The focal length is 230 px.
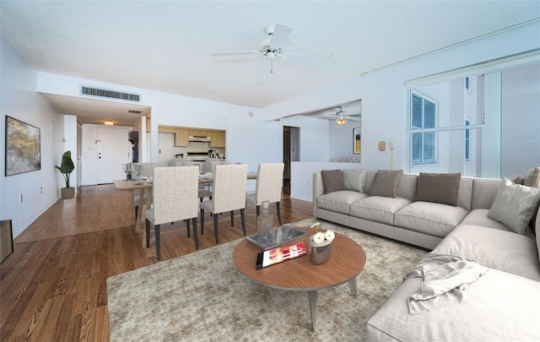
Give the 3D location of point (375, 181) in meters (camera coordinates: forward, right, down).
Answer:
(3.52, 1.63, 0.17)

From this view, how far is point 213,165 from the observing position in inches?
180

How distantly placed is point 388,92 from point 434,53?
2.52ft

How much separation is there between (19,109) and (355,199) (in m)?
5.05

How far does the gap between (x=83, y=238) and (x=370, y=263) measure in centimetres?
363

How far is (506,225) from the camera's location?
205 cm

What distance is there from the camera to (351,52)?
3.25 meters

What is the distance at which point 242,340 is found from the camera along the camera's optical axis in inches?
54.2

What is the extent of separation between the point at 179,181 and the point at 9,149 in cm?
240

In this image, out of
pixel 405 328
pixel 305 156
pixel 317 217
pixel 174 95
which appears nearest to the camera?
pixel 405 328

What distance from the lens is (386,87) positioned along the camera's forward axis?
385cm

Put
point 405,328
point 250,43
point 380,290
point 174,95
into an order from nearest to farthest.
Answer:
point 405,328
point 380,290
point 250,43
point 174,95

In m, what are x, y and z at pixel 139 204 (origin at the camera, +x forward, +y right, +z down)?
(3.30, -1.90, 0.49)

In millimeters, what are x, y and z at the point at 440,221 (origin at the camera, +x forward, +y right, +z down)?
(2410, 1815, 538)

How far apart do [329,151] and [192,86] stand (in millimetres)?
5313

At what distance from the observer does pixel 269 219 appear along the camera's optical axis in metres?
1.95

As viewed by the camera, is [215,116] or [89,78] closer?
[89,78]

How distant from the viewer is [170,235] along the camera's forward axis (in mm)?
3229

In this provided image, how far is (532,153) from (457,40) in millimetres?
1675

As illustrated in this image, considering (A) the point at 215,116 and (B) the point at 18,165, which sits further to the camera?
(A) the point at 215,116

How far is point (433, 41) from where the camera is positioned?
298 centimetres

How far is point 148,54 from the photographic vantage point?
3252mm
